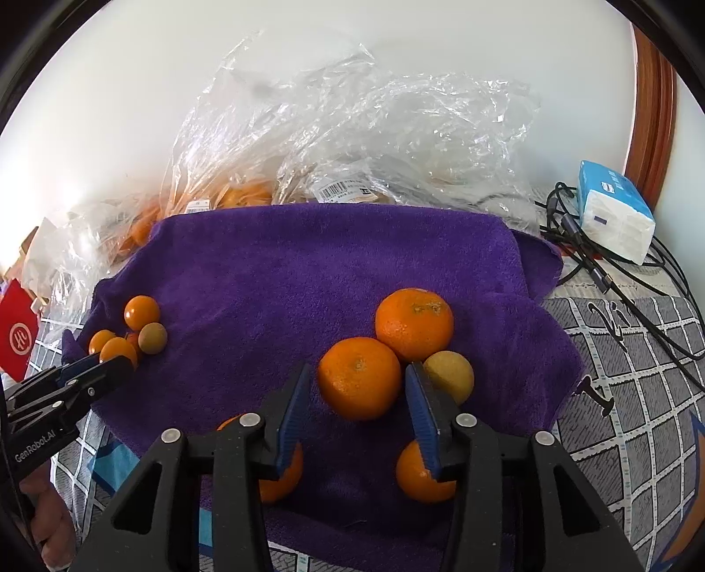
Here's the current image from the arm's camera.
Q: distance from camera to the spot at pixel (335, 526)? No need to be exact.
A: 89 millimetres
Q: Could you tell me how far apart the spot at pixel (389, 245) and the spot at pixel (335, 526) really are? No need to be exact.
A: 180 millimetres
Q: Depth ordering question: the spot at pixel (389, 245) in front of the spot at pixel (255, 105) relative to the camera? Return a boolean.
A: true
